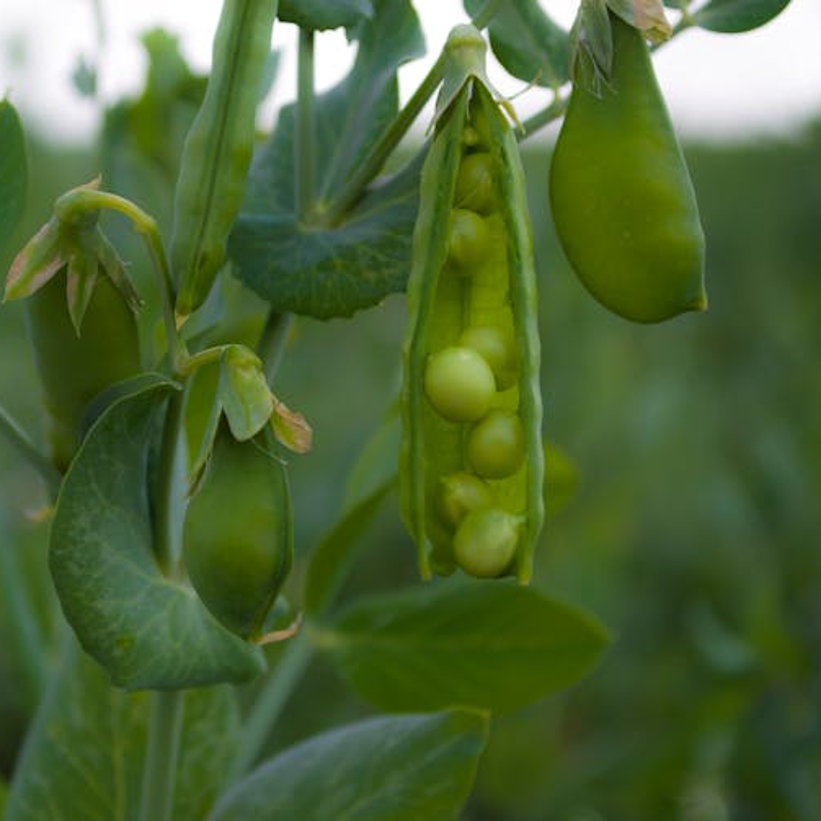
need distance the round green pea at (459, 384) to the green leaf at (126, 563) 45 mm
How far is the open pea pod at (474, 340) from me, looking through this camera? 229 mm
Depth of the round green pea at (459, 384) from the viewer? 224 mm
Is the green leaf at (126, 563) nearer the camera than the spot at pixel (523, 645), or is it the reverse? The green leaf at (126, 563)
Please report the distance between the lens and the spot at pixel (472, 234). 228 mm
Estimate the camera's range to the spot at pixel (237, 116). 229 mm
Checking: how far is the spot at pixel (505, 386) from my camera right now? 234 mm
